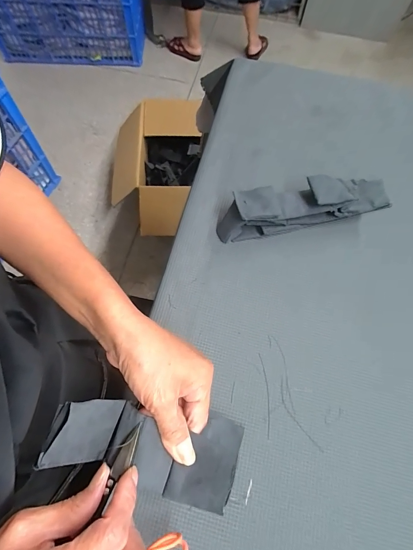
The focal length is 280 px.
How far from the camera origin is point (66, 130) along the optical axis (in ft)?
5.548

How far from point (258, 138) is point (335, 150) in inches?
4.69

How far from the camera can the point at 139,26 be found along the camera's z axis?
2003 millimetres

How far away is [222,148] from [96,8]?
214.8 centimetres

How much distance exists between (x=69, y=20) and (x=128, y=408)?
8.423ft

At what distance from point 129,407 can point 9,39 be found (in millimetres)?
2775

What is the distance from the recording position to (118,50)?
196.3 cm

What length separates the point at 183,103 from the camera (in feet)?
3.844

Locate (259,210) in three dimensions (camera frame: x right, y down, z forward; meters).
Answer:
(0.062, -0.076, 0.332)

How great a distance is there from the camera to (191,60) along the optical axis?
202.3 cm

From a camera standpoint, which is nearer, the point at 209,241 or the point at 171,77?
the point at 209,241

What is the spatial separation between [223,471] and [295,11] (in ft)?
9.361

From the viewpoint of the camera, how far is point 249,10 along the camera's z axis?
6.387 ft

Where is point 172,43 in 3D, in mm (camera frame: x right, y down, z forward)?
(-237, -1616, 1980)

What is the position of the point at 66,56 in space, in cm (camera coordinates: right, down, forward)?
(-100.1, -156.4, 203.0)

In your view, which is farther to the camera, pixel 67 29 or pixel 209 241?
pixel 67 29

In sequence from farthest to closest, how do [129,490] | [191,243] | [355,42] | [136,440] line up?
[355,42] > [191,243] > [136,440] > [129,490]

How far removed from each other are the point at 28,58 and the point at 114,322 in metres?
2.709

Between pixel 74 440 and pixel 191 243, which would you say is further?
pixel 191 243

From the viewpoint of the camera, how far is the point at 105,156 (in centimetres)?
152.8

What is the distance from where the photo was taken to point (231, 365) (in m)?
0.310

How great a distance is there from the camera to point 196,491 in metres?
0.195

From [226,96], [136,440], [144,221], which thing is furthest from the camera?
[144,221]
